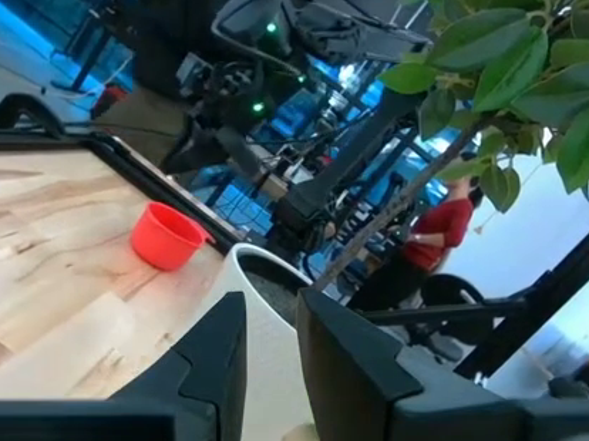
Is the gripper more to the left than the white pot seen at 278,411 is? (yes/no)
yes
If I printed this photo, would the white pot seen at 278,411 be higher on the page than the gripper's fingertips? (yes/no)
no
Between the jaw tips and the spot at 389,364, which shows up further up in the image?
the jaw tips
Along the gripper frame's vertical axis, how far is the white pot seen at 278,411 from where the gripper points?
down 164mm
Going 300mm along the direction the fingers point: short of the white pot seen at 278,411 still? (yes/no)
no
